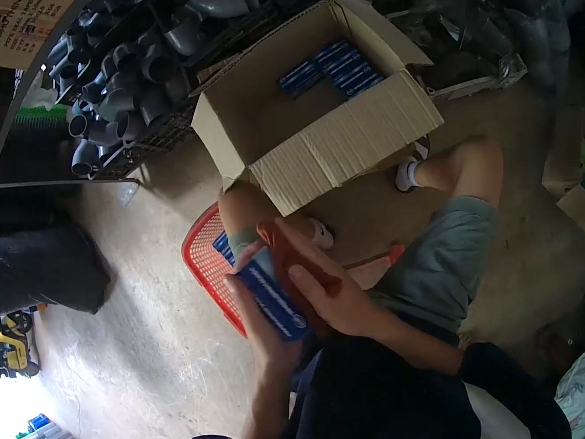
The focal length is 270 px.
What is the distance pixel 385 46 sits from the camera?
40.1 centimetres

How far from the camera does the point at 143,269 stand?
1246 mm

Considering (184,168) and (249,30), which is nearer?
(249,30)

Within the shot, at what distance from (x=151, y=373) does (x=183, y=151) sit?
4.424ft

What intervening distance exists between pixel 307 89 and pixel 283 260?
1.692ft

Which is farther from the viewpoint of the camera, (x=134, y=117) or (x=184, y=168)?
(x=184, y=168)

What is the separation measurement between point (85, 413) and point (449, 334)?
10.391ft

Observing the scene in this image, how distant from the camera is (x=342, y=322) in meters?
0.279

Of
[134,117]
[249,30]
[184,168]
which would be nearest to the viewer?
[249,30]

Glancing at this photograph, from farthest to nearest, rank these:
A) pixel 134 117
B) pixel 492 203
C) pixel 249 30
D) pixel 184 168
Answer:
pixel 184 168, pixel 134 117, pixel 249 30, pixel 492 203

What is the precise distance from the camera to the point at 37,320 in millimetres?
1728

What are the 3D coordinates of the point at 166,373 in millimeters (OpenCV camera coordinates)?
(-728, 905, 1295)

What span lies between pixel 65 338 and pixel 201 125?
2414 millimetres

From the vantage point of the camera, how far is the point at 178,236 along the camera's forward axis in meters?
1.131

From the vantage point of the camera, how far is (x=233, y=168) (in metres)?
0.520

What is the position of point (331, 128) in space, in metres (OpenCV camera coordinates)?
(0.066, -0.150, 0.432)

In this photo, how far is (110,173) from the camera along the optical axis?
0.986 metres

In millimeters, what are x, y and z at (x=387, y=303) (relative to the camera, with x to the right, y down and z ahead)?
(168, 143, 438)

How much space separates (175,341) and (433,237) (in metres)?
1.289

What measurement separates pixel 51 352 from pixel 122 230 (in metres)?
2.000

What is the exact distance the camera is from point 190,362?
1.198 meters

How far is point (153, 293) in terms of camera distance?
1.235 metres

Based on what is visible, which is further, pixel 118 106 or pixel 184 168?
pixel 184 168
